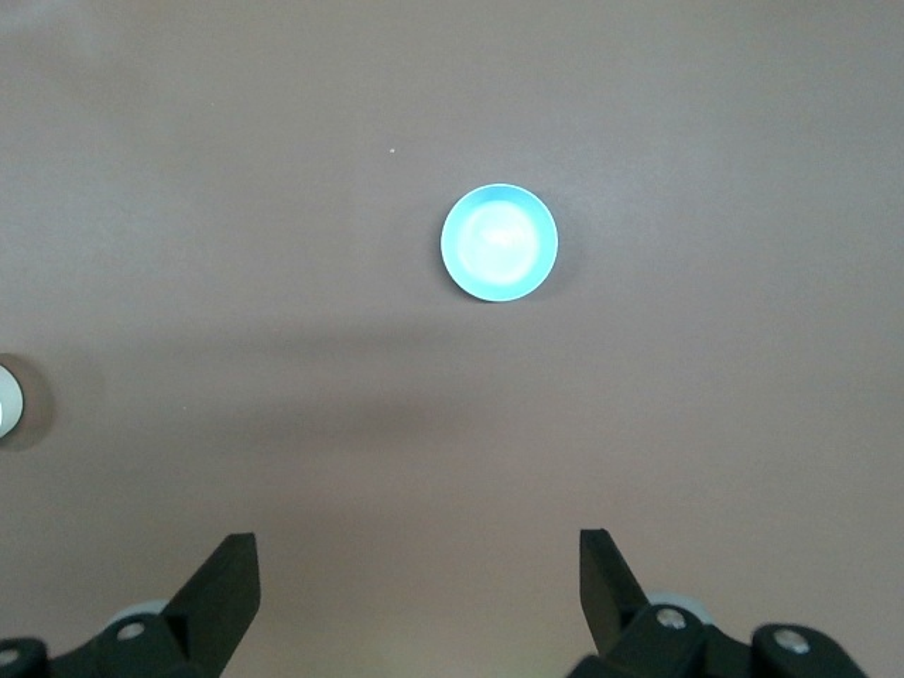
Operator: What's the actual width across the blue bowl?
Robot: 12 cm.
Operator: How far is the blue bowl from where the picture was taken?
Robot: 59 cm.
